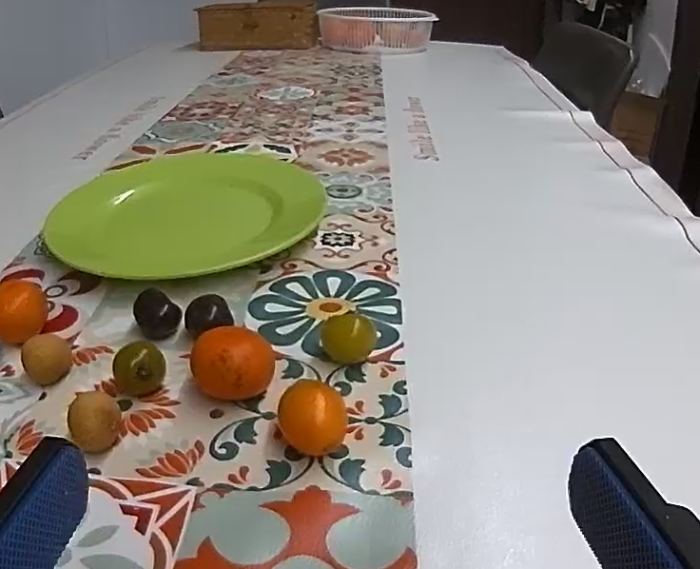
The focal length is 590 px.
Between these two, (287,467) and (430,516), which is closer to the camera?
(430,516)

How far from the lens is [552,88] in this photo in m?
0.932

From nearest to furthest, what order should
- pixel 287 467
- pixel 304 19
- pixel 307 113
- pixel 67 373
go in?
pixel 287 467 → pixel 67 373 → pixel 307 113 → pixel 304 19

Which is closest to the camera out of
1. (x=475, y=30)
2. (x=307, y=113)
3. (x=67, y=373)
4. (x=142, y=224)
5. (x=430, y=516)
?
(x=430, y=516)

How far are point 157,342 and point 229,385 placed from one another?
3.10 inches

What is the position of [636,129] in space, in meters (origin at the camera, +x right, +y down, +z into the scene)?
(1.070, -0.565, 1.941)

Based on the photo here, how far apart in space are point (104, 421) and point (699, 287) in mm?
403

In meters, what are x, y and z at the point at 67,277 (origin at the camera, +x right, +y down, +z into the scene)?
(-0.199, -0.004, 0.381)

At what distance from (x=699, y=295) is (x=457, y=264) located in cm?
18.4

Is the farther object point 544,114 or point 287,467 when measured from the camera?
point 544,114

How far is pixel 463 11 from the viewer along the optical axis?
7.936 feet

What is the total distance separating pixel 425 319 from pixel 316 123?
1.354 feet

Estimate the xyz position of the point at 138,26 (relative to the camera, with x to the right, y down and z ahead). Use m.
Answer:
(-0.822, -1.006, 2.026)

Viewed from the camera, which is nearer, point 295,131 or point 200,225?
point 200,225

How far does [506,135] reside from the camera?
2.209ft

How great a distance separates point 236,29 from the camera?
1.174 meters

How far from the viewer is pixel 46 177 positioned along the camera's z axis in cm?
54.9

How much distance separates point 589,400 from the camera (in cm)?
28.7

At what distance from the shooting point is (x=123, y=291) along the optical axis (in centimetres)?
36.7

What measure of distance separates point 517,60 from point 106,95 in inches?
32.15

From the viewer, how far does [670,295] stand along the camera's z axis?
37.6 cm

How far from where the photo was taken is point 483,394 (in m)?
0.292

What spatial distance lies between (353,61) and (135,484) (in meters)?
0.968
